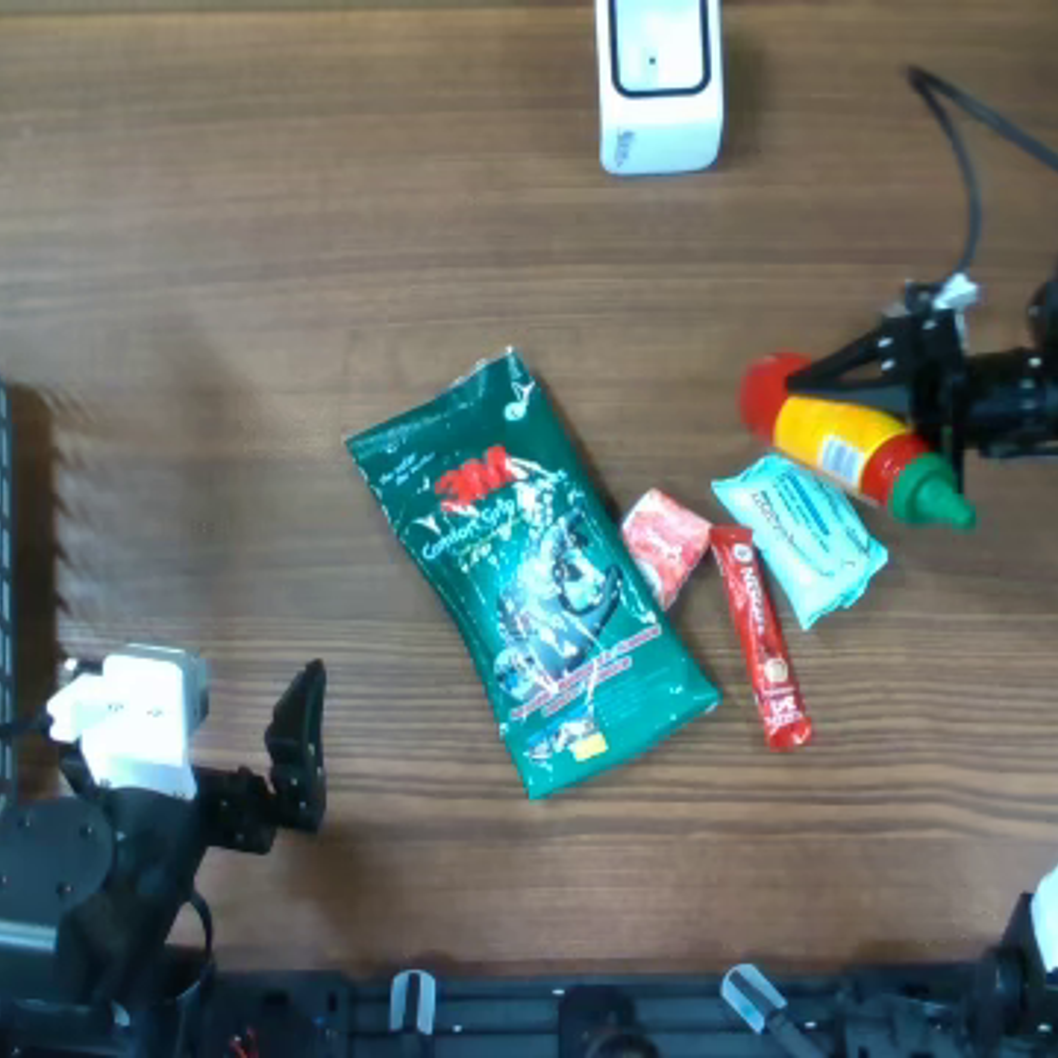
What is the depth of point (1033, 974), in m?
0.69
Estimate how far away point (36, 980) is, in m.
0.55
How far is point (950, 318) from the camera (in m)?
0.79
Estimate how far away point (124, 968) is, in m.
0.61
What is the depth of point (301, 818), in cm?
70.3
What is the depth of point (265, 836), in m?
0.69
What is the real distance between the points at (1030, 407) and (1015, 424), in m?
0.01
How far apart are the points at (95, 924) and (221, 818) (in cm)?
11.9
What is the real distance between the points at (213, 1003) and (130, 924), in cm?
13.1
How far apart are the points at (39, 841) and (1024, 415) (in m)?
0.57
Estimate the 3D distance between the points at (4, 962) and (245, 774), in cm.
14.7
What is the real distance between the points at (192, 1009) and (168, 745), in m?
0.14
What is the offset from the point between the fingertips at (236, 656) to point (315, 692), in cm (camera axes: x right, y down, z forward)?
4.7, 1.7, -1.9
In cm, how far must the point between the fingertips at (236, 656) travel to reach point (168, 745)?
8.1
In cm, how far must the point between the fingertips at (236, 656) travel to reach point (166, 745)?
8.4
